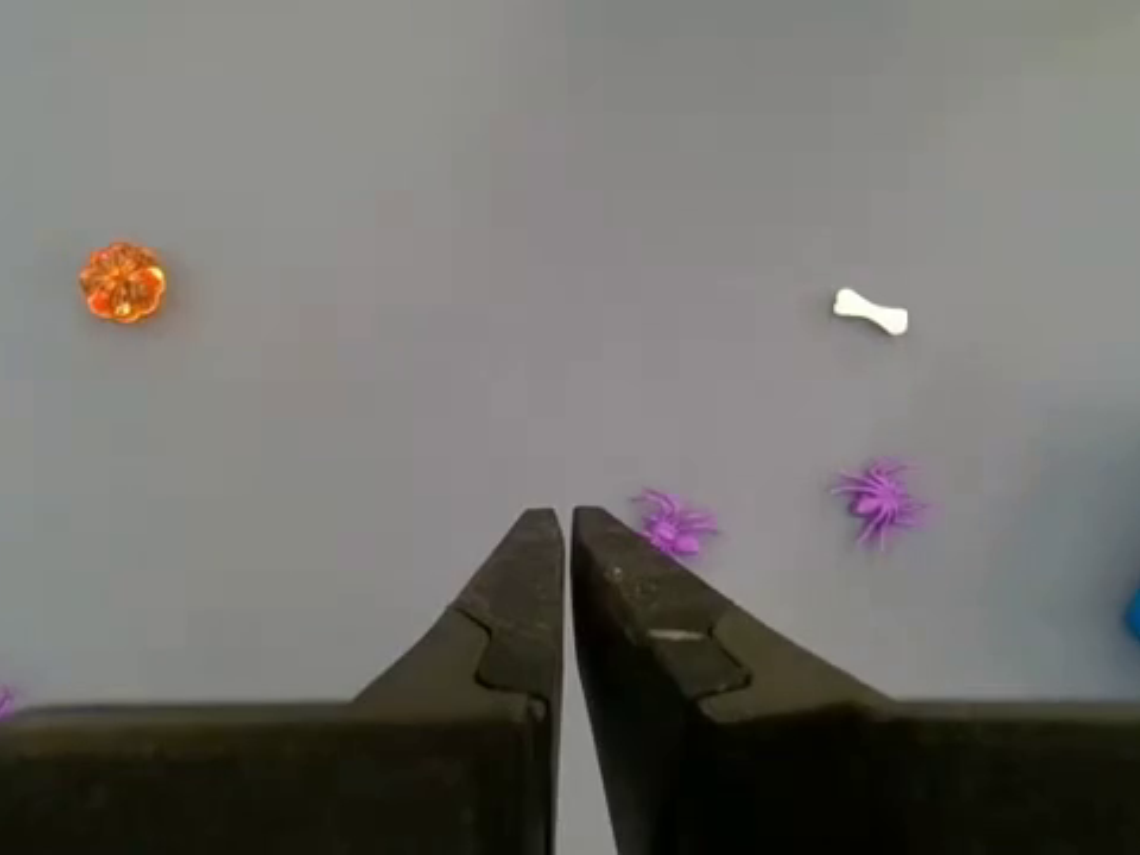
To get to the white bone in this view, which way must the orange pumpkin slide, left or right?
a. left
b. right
b. right

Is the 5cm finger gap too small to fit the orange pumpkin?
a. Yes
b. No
b. No

